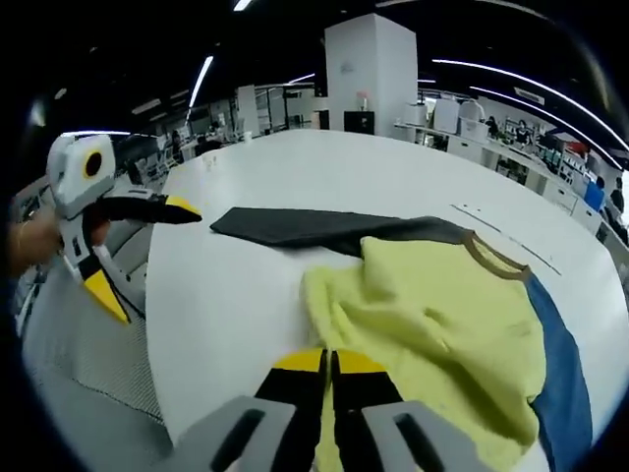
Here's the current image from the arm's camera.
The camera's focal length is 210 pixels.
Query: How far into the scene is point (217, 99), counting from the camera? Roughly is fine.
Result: 3927 mm
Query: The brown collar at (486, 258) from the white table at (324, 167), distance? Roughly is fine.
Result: 496 mm
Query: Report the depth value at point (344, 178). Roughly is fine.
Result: 505 mm
